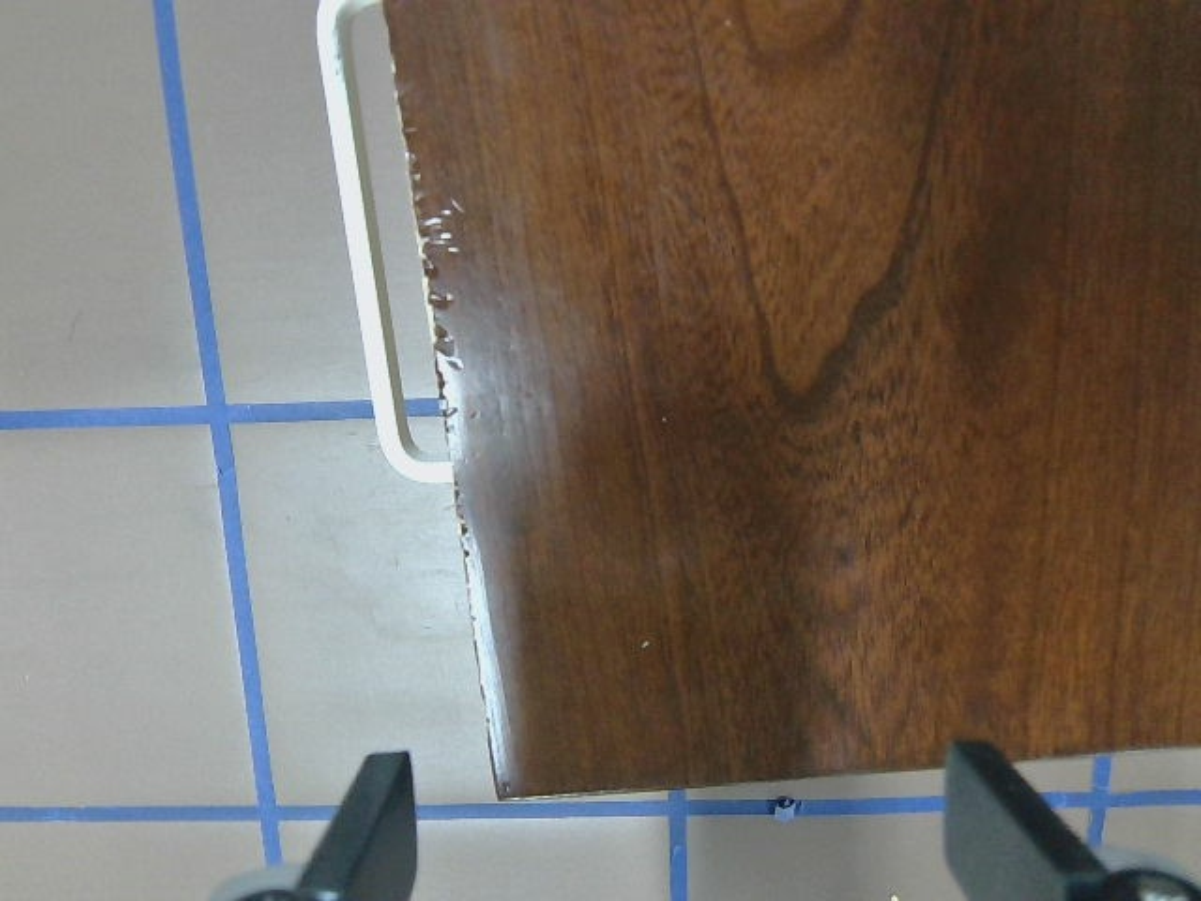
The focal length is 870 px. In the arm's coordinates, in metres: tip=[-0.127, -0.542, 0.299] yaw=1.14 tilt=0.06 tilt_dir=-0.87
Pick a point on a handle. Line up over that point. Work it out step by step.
Handle: pixel (423, 468)
Spot straight below the gripper: (658, 601)
Gap right in the image ≈ -0.080 m
Gap up in the image ≈ 0.029 m
Image right, in the arm's axes = (cos(yaw), sin(yaw)) = (cos(1.14), sin(1.14)) = (0.418, 0.909)
Image up, in the arm's axes = (-sin(yaw), cos(yaw)) = (-0.909, 0.418)
Move = gap right × image right + gap up × image up = -0.080 × (0.418, 0.909) + 0.029 × (-0.909, 0.418) = (-0.060, -0.061) m
Target = tip + move = (-0.127, -0.542) + (-0.060, -0.061) = (-0.187, -0.603) m
Distance to move = √((-0.060)² + (-0.061)²) = 0.086 m
Lined up before the move (within 0.02 m)? 0.086 ≥ 0.02, so no
